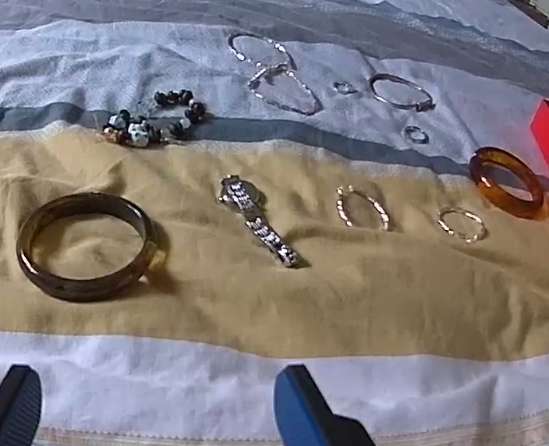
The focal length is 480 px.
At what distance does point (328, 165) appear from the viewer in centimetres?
33.6

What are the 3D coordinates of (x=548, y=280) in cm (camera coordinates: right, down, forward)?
(20.3, 3.7, 30.6)

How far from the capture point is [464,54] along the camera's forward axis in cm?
59.5

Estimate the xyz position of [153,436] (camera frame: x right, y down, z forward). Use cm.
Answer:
(-4.5, 8.4, 17.1)

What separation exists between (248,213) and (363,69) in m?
0.278

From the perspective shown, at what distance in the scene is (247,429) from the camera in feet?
0.587

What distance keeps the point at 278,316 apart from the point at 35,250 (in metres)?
0.132

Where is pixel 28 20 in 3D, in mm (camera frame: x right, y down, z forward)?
(-263, -235, 453)

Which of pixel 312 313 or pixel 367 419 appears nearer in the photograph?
pixel 367 419

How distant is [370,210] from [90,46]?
297 millimetres

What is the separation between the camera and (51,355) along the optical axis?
19.2cm

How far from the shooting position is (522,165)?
15.51 inches

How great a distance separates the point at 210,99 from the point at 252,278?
7.12 inches

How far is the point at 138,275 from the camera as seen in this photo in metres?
0.230

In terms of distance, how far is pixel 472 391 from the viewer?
219mm

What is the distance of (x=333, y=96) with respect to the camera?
1.386ft

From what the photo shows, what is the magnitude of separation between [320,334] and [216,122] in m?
0.184

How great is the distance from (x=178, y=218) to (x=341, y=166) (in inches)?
5.19

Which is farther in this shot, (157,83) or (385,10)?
(385,10)

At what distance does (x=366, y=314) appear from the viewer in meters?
0.243

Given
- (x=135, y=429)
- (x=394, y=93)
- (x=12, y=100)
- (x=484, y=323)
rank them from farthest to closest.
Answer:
(x=394, y=93), (x=12, y=100), (x=484, y=323), (x=135, y=429)

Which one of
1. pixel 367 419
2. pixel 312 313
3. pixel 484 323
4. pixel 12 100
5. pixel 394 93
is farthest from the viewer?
pixel 394 93

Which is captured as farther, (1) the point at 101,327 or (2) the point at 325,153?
(2) the point at 325,153
